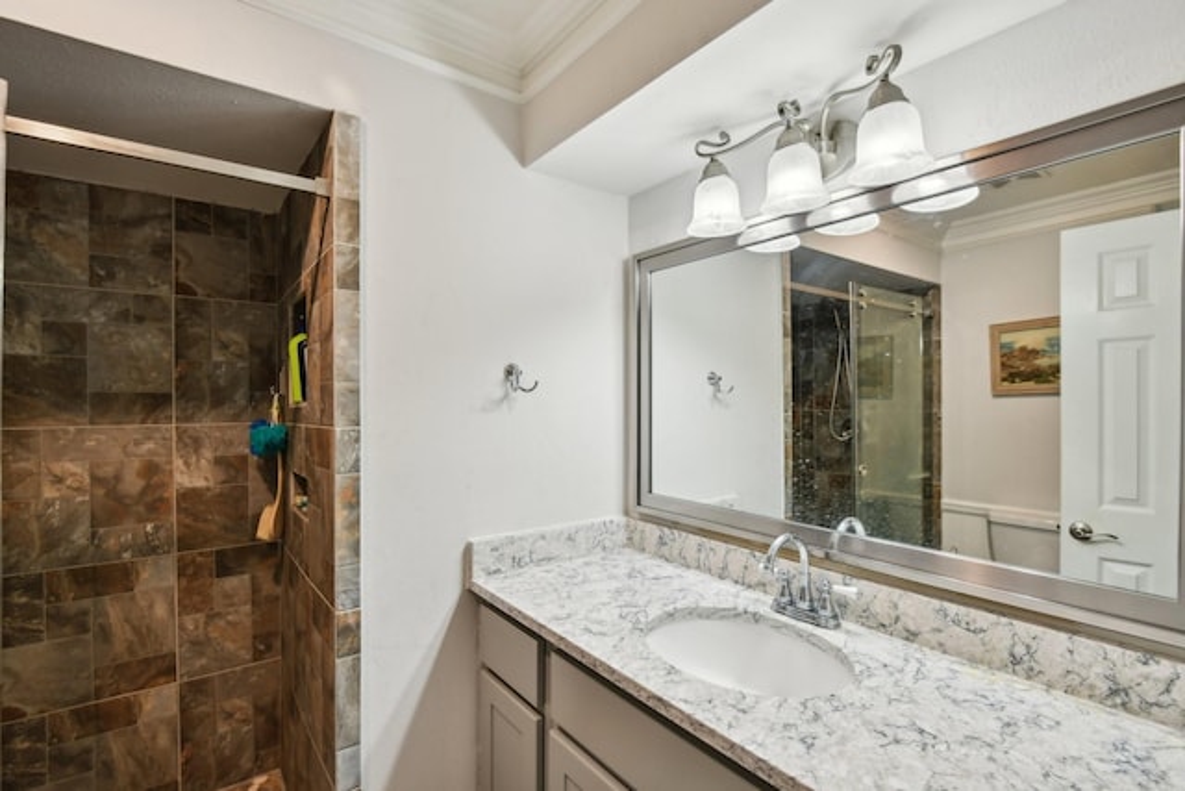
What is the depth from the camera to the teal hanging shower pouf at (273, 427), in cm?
191.4
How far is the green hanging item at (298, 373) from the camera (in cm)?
168.5
